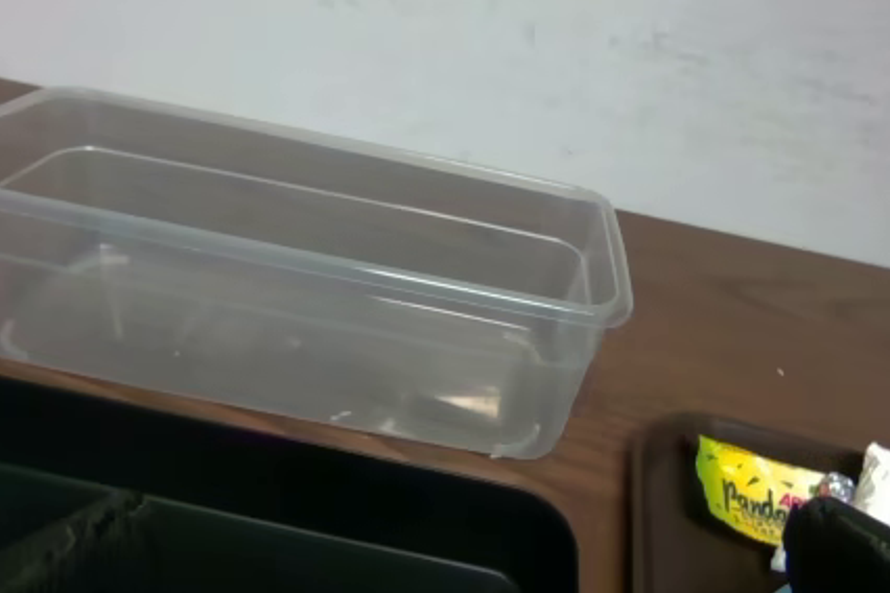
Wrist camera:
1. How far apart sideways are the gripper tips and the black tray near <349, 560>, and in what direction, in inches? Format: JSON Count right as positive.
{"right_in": -2}
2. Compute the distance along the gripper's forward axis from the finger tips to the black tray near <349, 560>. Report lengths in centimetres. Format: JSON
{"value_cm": 12}
